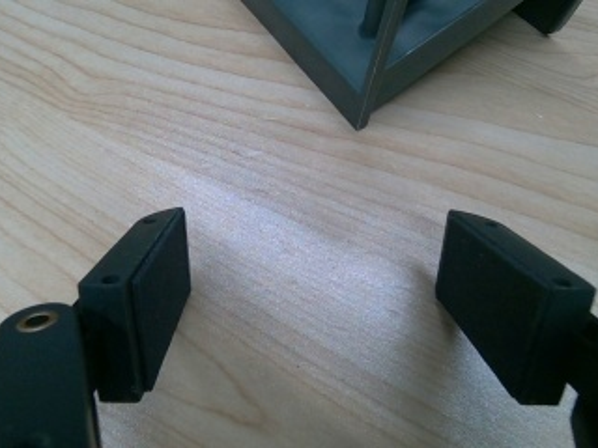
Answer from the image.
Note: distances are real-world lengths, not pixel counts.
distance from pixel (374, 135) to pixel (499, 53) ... 0.065 metres.
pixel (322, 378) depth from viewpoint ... 0.097 metres.
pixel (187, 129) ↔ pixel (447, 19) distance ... 0.086 metres.
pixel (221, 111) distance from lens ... 0.134 metres.
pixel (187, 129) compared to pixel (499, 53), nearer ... Pixel (187, 129).
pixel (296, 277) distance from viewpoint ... 0.108 metres.
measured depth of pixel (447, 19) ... 0.121 metres.
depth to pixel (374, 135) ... 0.132 metres.
